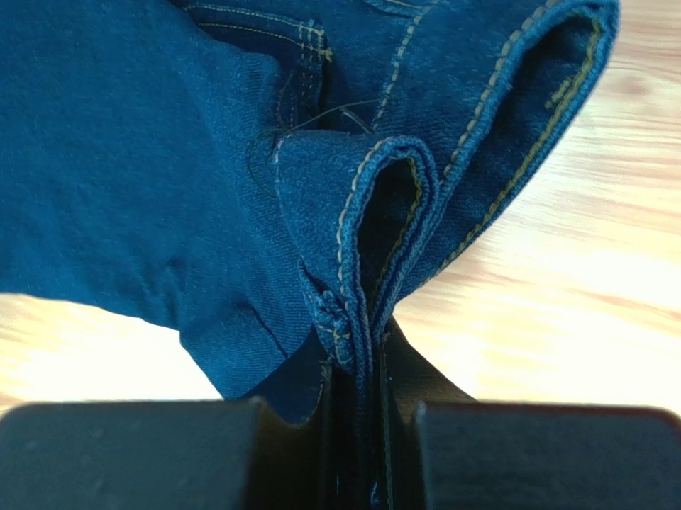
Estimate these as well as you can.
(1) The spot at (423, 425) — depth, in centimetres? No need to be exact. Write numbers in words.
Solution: three centimetres
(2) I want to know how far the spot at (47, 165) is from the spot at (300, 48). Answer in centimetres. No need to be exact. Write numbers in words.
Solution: nineteen centimetres
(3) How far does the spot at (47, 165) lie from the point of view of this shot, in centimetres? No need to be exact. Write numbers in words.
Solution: twenty-nine centimetres
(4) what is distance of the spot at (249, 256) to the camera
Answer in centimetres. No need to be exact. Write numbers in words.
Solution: twenty-seven centimetres
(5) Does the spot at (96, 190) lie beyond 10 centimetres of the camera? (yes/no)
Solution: yes
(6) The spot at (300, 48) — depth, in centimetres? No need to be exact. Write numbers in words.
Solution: twenty-two centimetres
